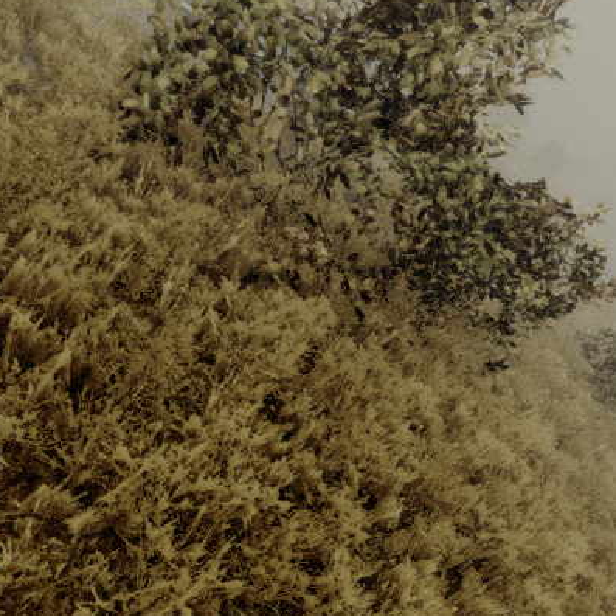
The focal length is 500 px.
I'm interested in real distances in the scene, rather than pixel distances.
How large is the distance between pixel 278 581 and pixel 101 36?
529 centimetres

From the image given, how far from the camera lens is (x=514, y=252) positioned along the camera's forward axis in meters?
5.78

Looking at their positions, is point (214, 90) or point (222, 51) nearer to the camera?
point (222, 51)

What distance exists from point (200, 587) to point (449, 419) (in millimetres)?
3976

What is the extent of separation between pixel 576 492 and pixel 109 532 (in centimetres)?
545

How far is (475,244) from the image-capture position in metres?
5.13

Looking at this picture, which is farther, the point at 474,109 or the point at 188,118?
the point at 188,118

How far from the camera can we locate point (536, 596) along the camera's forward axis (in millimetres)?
3724

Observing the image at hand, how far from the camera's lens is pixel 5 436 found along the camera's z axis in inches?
101

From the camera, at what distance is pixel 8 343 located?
2822 mm

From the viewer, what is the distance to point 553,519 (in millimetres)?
4939

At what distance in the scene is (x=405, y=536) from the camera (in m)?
3.89

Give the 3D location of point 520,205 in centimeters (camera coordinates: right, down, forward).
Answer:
(225, -106, 512)

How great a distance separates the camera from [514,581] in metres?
3.95

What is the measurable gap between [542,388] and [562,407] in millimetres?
875

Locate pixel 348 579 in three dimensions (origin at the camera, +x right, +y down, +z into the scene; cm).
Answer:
(24, 159, 274)

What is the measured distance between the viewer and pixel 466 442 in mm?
4926

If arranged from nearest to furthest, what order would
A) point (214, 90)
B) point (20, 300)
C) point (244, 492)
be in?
point (244, 492)
point (20, 300)
point (214, 90)

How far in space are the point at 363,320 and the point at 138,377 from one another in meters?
2.65

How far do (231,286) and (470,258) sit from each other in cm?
248

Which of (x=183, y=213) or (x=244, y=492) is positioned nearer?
(x=244, y=492)

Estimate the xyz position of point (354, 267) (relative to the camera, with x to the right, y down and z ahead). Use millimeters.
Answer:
(566, -436, 5753)

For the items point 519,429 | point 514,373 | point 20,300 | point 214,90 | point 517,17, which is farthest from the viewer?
point 514,373
